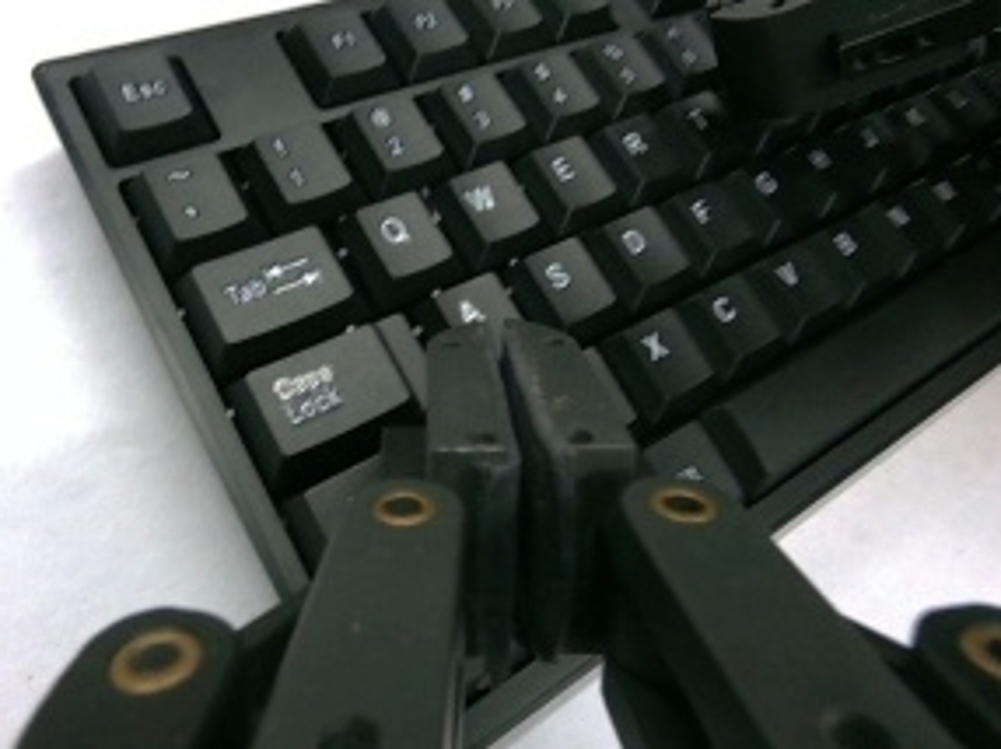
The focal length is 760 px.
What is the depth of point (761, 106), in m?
0.148
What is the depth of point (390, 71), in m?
0.144
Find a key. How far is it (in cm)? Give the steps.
Location: (267, 299)
Edge pixels: (195, 329), (336, 268)
Span in pixels = √((336 - 195)² + (329 - 268)²) = 154 px
True span ≈ 2.4 cm
Distance from the camera = focal length × true span / span in pixels = 760 × 2.4 / 154 = 11.8 cm
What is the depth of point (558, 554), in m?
0.074
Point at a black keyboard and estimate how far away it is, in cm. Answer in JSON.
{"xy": [393, 166], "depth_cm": 13.3}
